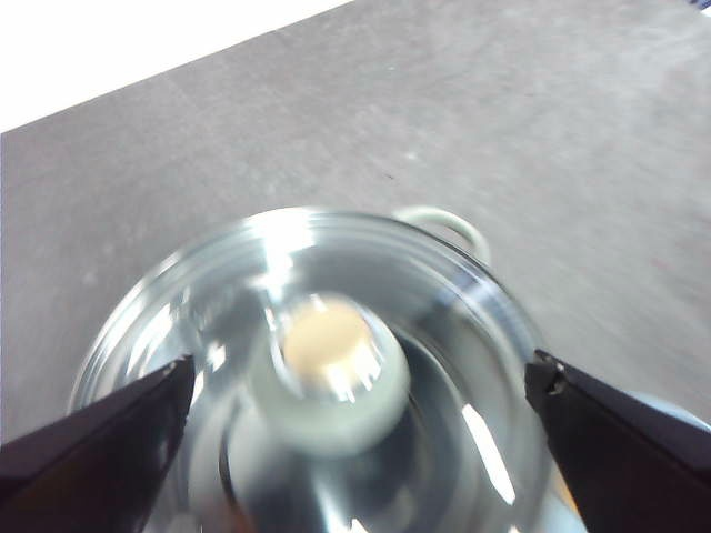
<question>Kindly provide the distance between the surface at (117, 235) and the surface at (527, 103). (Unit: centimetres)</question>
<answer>~47.2 cm</answer>
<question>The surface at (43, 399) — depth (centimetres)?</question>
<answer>~38.3 cm</answer>
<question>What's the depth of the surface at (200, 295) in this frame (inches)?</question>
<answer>~11.5 in</answer>
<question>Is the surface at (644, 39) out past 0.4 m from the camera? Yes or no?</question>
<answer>yes</answer>
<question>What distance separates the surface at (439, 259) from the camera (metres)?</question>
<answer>~0.311 m</answer>
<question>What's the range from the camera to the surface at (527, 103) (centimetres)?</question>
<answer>~60.2 cm</answer>
